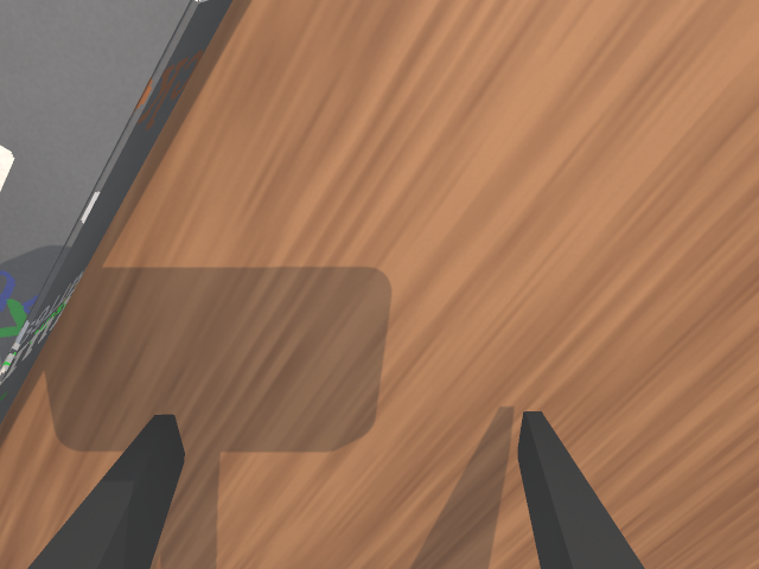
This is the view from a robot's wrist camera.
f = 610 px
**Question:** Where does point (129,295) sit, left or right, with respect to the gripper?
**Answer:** Left

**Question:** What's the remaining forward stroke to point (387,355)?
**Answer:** Approx. 1.2 centimetres

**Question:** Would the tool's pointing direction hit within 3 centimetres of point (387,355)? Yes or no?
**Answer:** Yes

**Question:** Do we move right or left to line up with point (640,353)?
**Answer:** Right

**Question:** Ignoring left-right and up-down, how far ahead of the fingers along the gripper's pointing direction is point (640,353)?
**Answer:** Approx. 1.1 centimetres

